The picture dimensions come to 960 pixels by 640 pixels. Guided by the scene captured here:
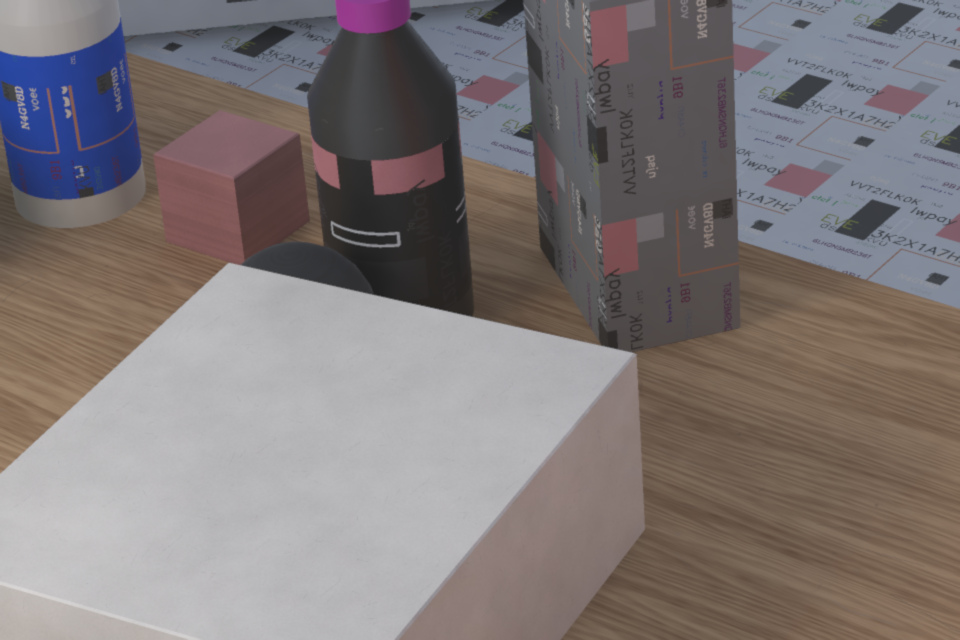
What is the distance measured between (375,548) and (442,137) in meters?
0.26

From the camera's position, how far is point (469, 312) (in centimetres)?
124.3

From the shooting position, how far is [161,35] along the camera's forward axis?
319.2 cm

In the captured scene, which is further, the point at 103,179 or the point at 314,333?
the point at 103,179

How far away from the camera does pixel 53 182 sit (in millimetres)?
1324

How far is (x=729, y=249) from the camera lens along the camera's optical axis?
3.947 feet

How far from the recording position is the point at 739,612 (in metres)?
1.06

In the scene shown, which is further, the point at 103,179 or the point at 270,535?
the point at 103,179

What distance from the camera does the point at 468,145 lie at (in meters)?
2.93

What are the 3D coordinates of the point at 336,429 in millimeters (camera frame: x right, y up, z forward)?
(-51, -39, 1038)

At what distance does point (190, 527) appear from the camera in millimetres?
994

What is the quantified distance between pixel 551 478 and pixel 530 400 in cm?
3.7

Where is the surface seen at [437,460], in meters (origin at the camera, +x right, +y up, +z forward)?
(-0.015, -0.049, 1.018)

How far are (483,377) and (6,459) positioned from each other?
0.23 m

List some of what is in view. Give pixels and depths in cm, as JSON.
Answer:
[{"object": "block", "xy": [232, 187], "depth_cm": 127.3}]

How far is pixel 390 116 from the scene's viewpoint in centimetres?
117.2

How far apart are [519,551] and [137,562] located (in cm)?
13.2

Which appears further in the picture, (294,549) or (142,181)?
(142,181)
